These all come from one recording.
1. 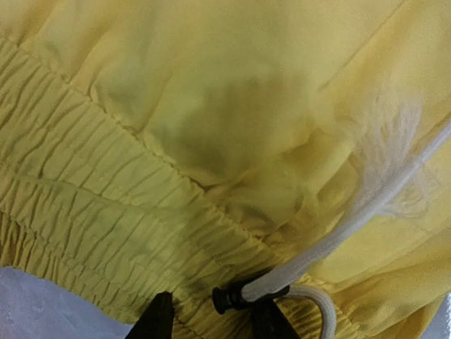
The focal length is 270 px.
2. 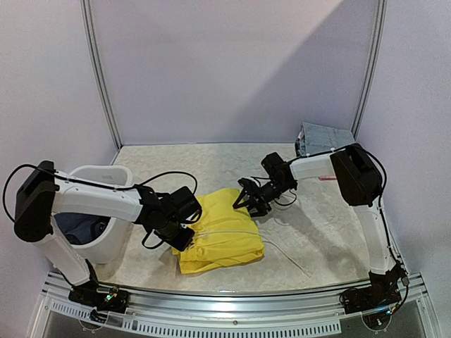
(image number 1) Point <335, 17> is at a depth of 9.1 centimetres.
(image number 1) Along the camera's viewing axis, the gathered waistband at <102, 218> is 9.1 centimetres out.
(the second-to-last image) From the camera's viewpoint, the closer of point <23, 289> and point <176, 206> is point <176, 206>.
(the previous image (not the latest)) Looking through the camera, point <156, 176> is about 9.4 centimetres away.
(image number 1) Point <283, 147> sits 9.9 centimetres from the camera.
